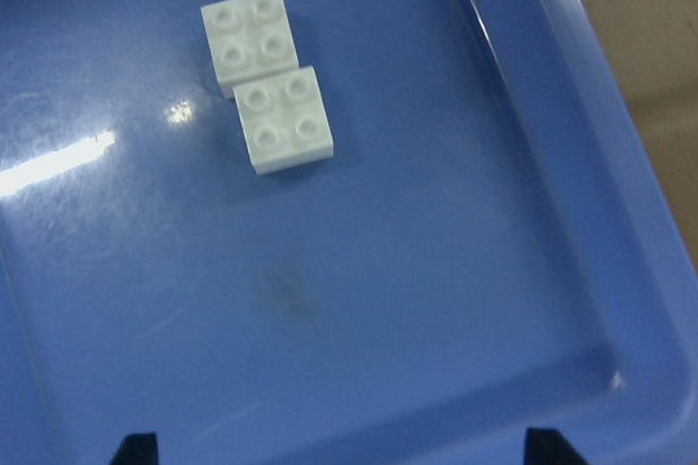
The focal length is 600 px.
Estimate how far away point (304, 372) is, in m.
0.237
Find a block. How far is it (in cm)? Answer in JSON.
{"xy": [246, 27], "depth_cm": 23.2}
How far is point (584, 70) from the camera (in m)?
0.212
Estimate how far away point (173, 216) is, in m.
0.247
